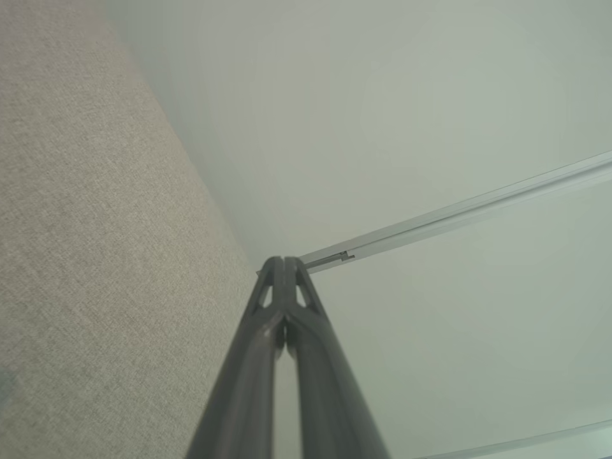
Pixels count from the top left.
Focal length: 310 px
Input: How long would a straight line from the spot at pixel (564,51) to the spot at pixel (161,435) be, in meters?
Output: 0.854 m
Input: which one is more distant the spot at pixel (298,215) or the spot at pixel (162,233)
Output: The spot at pixel (298,215)
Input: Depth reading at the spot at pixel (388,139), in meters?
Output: 0.672 m
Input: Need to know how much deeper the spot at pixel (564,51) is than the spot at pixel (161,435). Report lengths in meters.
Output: 0.418 m
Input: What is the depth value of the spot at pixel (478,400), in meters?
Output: 1.043 m
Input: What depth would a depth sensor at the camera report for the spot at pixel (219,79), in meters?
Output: 0.611 m
